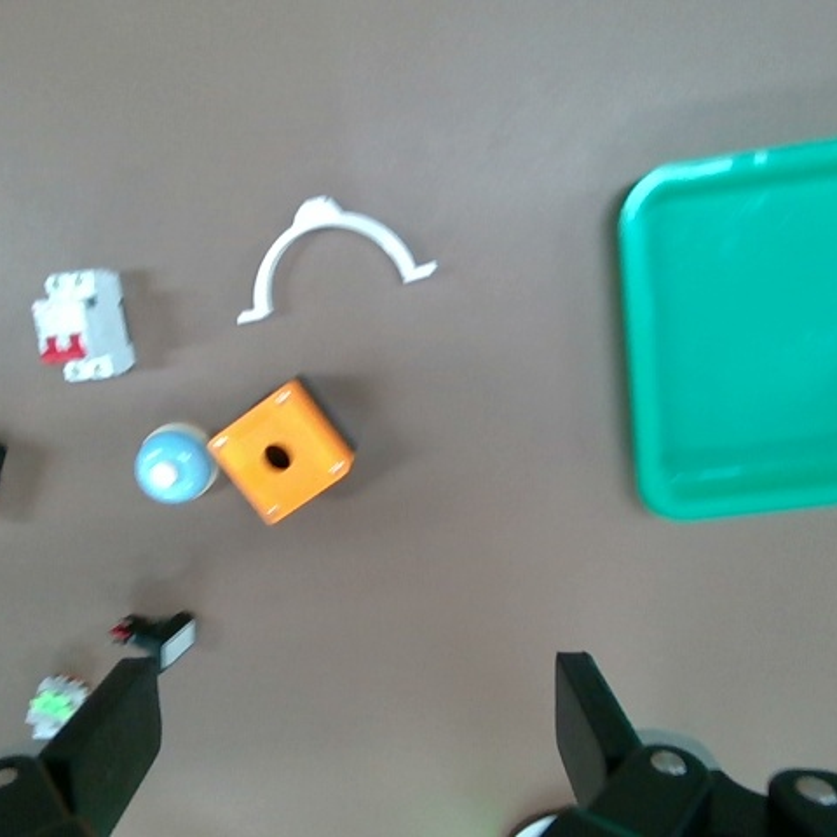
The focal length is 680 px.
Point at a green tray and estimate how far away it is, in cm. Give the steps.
Position in the image: (790, 271)
Edge pixels: (784, 149), (811, 504)
Size in the image = sqrt((811 - 784)^2 + (504 - 149)^2) = 356 px
Physical size ≈ 26.0 cm
Depth = focal length * physical size / size in the image = 680 * 26.0 / 356 = 49.7 cm
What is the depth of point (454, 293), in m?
0.515
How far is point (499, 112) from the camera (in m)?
0.483
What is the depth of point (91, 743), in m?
0.116
